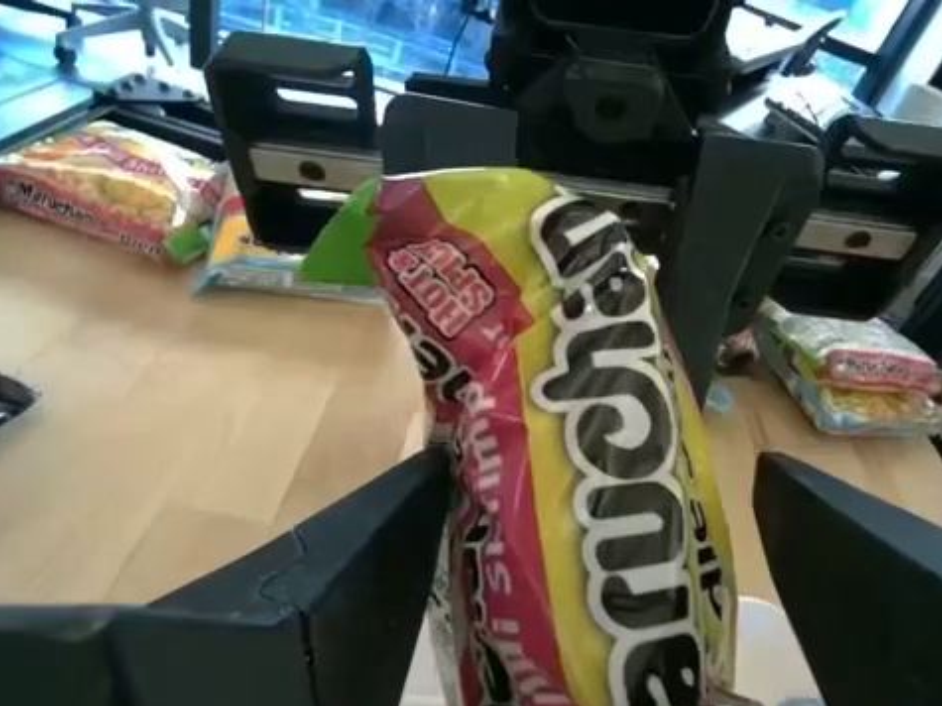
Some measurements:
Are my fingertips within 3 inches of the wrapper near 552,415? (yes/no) Yes
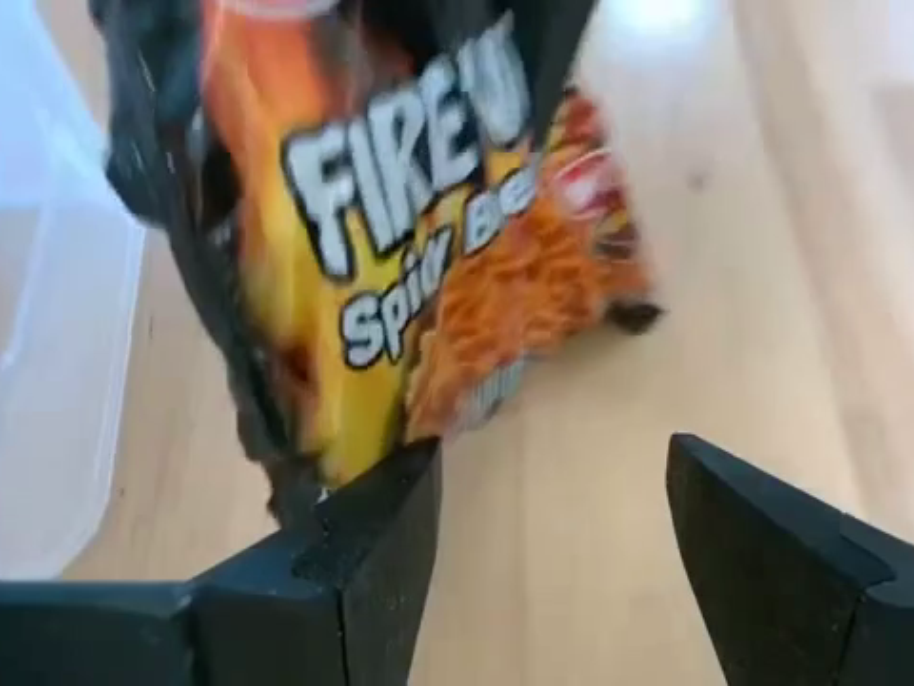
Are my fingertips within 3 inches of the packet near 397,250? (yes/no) Yes
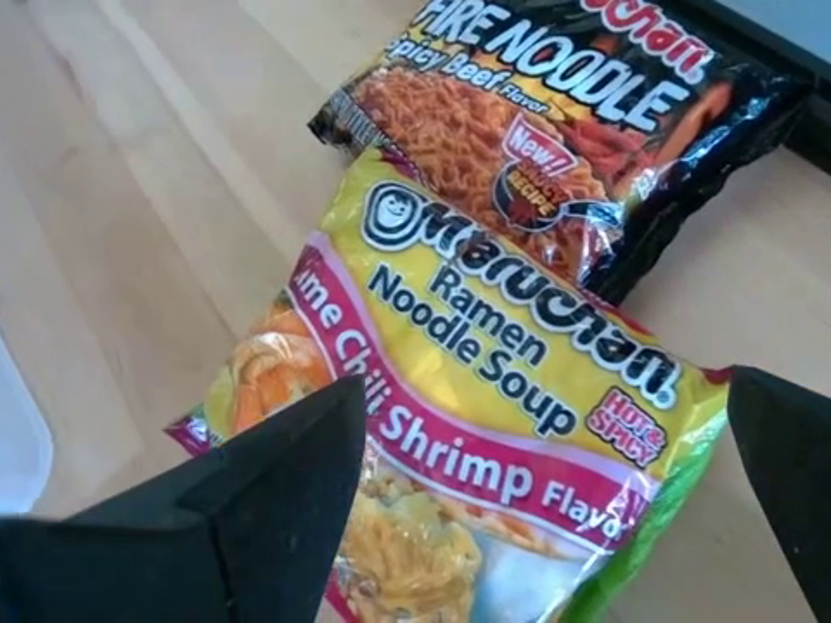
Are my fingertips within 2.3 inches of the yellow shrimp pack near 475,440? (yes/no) Yes
